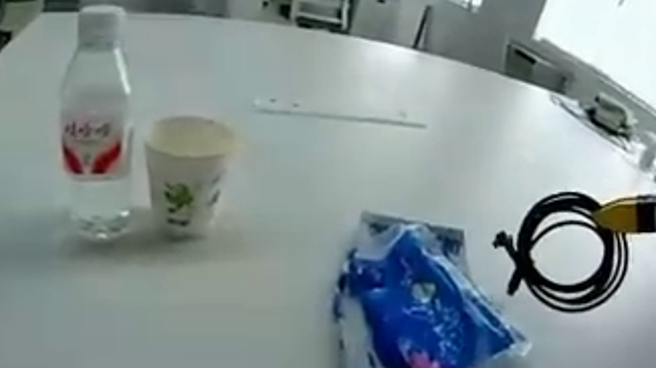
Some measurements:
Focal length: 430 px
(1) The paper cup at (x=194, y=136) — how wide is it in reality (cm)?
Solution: Something like 5.5 cm.
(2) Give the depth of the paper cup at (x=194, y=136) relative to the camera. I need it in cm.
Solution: Close to 33.5 cm.
